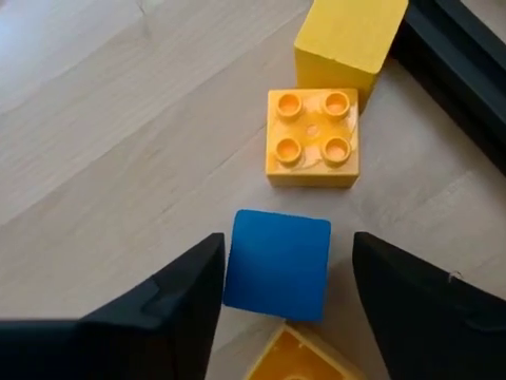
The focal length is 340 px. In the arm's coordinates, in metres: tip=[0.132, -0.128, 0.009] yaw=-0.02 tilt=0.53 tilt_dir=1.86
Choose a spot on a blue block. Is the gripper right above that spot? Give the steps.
Blue block: at (276, 273)
Spot straight below the gripper: (297, 249)
Error right in the image ≈ -0.006 m
Error up in the image ≈ -0.007 m
Image right, in the arm's axes = (cos(yaw), sin(yaw)) = (cos(-0.02), sin(-0.02)) = (1.000, -0.020)
Image up, in the arm's axes = (-sin(yaw), cos(yaw)) = (0.020, 1.000)
Move = error right × image right + error up × image up = -0.006 × (1.000, -0.020) + (-0.007) × (0.020, 1.000) = (-0.006, -0.007) m
Target = tip + move = (0.132, -0.128) + (-0.006, -0.007) = (0.126, -0.135) m
Length of the move = √((-0.006)² + (-0.007)²) = 0.009 m
Lined up (within 0.02 m)? 0.009 < 0.02, so yes
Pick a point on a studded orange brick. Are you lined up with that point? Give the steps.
Studded orange brick: at (311, 127)
Spot straight below the gripper: (297, 249)
Error right in the image ≈ 0.005 m
Error up in the image ≈ 0.042 m
Image right, in the arm's axes = (cos(yaw), sin(yaw)) = (cos(-0.02), sin(-0.02)) = (1.000, -0.020)
Image up, in the arm's axes = (-sin(yaw), cos(yaw)) = (0.020, 1.000)
Move = error right × image right + error up × image up = 0.005 × (1.000, -0.020) + 0.042 × (0.020, 1.000) = (0.006, 0.042) m
Target = tip + move = (0.132, -0.128) + (0.006, 0.042) = (0.138, -0.086) m
Length of the move = √(0.006² + 0.042²) = 0.042 m
Lined up (within 0.02 m)? 0.042 ≥ 0.02, so no
